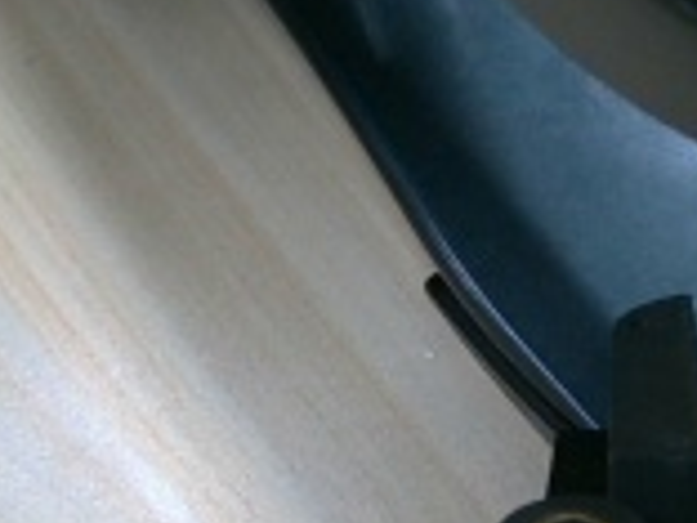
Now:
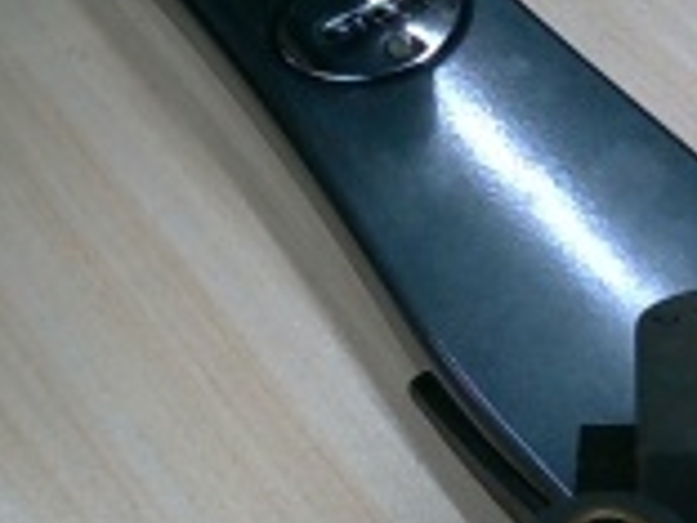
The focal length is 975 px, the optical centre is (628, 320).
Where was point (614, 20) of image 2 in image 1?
out of view
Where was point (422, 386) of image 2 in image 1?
[434, 290]
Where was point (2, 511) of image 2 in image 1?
[63, 401]
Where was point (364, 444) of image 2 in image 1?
[384, 339]
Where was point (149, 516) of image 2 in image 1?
[192, 406]
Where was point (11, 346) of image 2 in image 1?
[59, 246]
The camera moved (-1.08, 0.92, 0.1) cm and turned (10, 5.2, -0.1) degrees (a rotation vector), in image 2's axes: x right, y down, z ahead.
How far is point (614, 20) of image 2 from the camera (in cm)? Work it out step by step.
Same point in image 1: out of view, so can't triangulate
Depth: about 16.3 cm
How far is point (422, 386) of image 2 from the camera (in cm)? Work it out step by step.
Same point in image 1: (434, 290)
Lens distortion: small
With the camera's turn undone = (434, 290) rotated by (-10, -5.2, 0.1) degrees = (337, 462)
Disparity in x = 337 - 422 = -85 px
Pixels from centre = 337 - 628 = -291 px
Depth = (focal length * move right - pixels from centre * move ahead) / disparity = (975 * (-1.08) - (-291) * 0.1) / (-85) = (-1053 - (-29.1)) / (-85) = -1023.9 / (-85) = 12.0 cm
